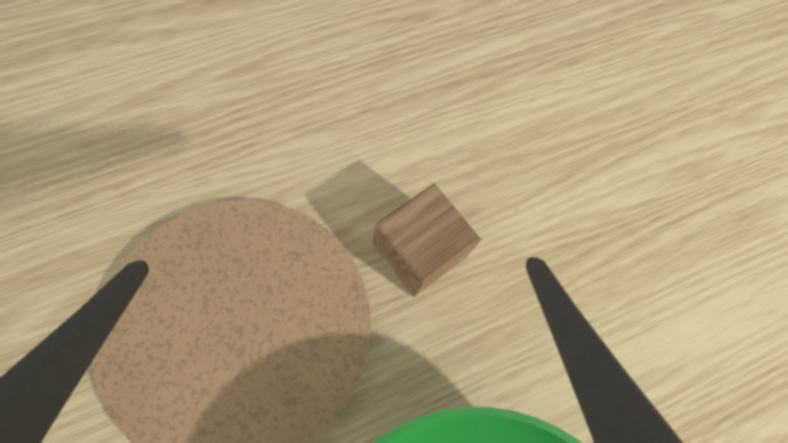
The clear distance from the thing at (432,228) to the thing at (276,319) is 1 centimetre.
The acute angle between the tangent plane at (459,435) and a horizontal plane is 55°.
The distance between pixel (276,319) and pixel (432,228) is 7 centimetres.
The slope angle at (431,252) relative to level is 0°.
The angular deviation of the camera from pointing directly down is 20°.
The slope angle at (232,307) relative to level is 0°.
